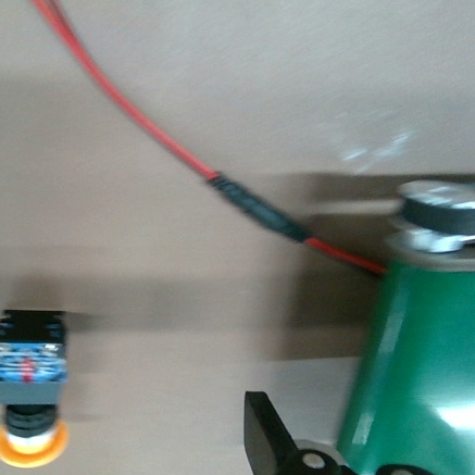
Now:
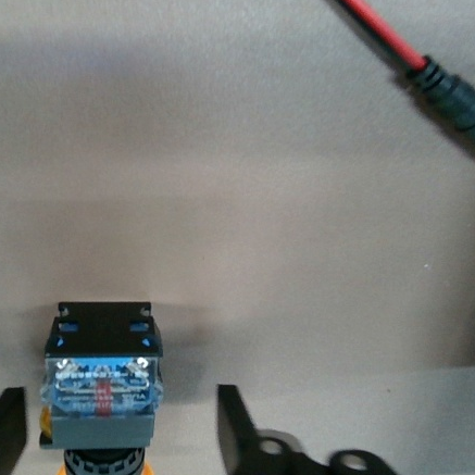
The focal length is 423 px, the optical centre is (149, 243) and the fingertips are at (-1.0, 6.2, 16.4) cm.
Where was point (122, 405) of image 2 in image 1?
[39, 374]
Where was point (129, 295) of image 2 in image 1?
[48, 306]
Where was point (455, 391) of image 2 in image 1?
[281, 378]
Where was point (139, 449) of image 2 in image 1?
[52, 406]
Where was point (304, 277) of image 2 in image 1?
[162, 297]
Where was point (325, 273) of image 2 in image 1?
[175, 294]
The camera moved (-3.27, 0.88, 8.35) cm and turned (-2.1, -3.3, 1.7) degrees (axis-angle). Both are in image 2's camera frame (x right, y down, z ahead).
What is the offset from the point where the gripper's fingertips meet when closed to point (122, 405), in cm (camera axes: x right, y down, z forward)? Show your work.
In image 1: (39, 374)
Lens distortion: small
Without the rotation = (39, 374) rotated by (2.1, 3.3, -1.7) degrees = (69, 358)
Shift in x = 69 - 122 = -53 px
Pixels from centre = 69 - 149 = -80 px
Depth = (focal length · move right - pixels from centre · move ahead) / shift = (423 · (-3.27) - (-80) · 8.35) / (-53) = (-1383.21 - (-668)) / (-53) = -715.21 / (-53) = 13.5 cm
Right of the camera = (x - centre x) · depth / focal length = (122 - 149) · 13.5 / 423 = -0.9 cm
Down from the camera = (y - centre y) · depth / focal length = (405 - 243) · 13.5 / 423 = 5.2 cm
From the fingertips = (right, down, depth) - fingertips = (-0.9, 5.2, 13.5) - (-1.0, 6.2, 16.4) = (0.1, -1.0, -2.9) cm
Between the fingers? maybe
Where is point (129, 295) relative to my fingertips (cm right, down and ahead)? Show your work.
In image 1: (48, 306)
Lens distortion: small
Without the rotation = (48, 306) rotated by (2.1, 3.3, -1.7) degrees = (75, 292)
Shift in x = 75 - 129 = -54 px
Pixels from centre = 75 - 149 = -74 px
Depth = (focal length · move right - pixels from centre · move ahead) / shift = (423 · (-3.27) - (-74) · 8.35) / (-54) = (-1383.21 - (-617.9)) / (-54) = -765.31 / (-54) = 14.2 cm
Right of the camera = (x - centre x) · depth / focal length = (129 - 149) · 14.2 / 423 = -0.7 cm
Down from the camera = (y - centre y) · depth / focal length = (295 - 243) · 14.2 / 423 = 1.7 cm
From the fingertips = (right, down, depth) - fingertips = (-0.7, 1.7, 14.2) - (-1.0, 6.2, 16.4) = (0.3, -4.5, -2.2) cm
Between the fingers? no
